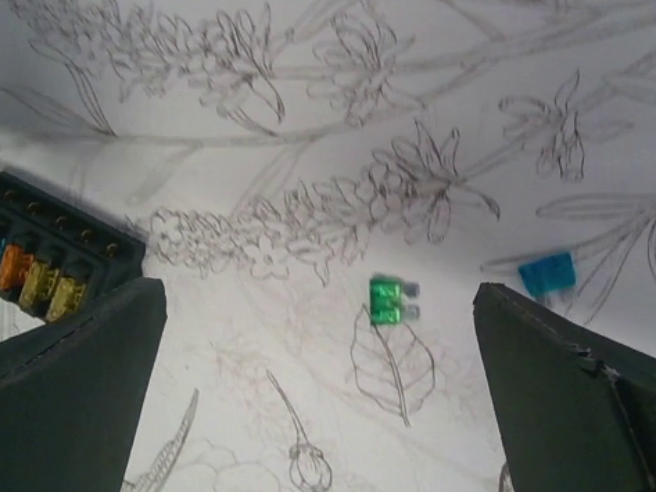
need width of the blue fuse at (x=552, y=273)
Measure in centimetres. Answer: 1.8 centimetres
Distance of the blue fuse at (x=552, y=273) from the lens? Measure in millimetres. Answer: 200 millimetres
